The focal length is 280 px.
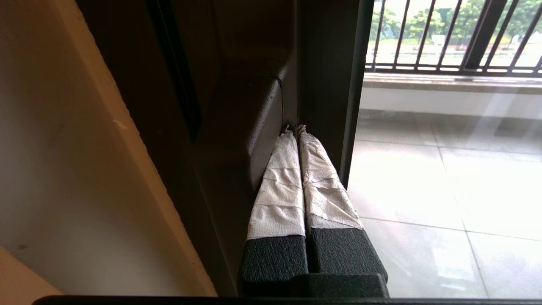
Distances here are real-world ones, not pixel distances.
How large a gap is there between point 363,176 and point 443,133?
2.252 feet

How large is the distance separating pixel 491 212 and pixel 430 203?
0.966 feet

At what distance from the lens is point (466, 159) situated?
66.00 inches

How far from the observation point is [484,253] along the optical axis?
1280mm

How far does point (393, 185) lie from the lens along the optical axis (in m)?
1.59

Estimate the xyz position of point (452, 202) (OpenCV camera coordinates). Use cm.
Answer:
(98.9, 25.4, 148.5)

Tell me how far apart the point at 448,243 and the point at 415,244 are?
0.530 feet

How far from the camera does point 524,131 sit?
178.4 centimetres

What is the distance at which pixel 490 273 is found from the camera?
47.83 inches

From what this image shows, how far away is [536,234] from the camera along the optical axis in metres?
1.32

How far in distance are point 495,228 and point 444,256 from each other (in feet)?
1.10

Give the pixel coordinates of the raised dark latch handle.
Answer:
(250, 126)

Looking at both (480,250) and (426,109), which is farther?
(426,109)

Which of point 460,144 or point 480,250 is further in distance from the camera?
point 460,144

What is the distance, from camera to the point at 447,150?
1734mm

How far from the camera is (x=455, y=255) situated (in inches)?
50.60

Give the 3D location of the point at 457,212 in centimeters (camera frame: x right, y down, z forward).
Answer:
(99.0, 29.9, 144.3)
